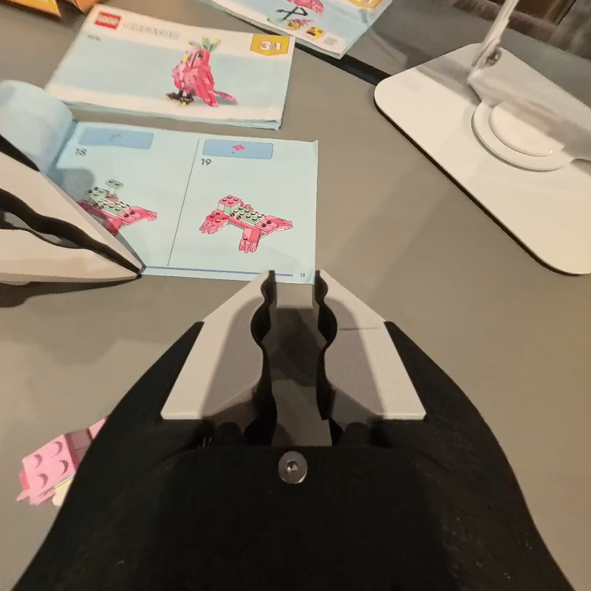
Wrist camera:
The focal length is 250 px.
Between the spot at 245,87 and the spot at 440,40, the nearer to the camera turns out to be the spot at 245,87.
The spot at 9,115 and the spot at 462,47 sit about 39 centimetres from each other.
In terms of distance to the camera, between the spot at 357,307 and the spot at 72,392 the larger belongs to the spot at 72,392.
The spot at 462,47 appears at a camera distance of 25 centimetres.
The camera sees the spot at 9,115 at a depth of 17 centimetres.
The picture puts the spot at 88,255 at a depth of 13 centimetres.
